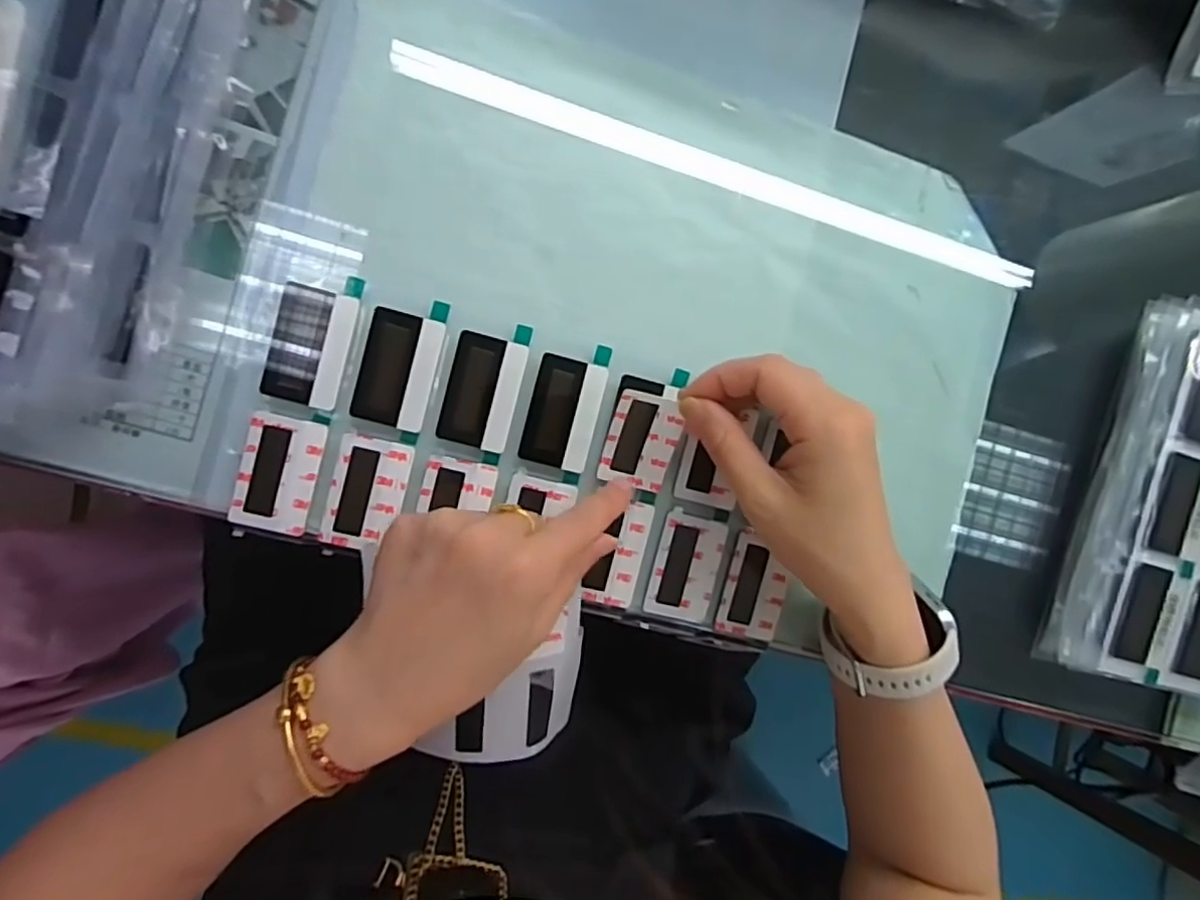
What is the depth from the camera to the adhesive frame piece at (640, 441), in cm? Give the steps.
Edge pixels: (663, 396), (633, 486)
Actual size across the line of sight ~ 4.7 cm
Apparent size = sqrt((663 - 633)**2 + (486 - 396)**2) = 95 px
Focal length ~ 650 px
Distance from the camera = focal length * actual size / apparent size = 650 * 4.7 / 95 = 32.2 cm
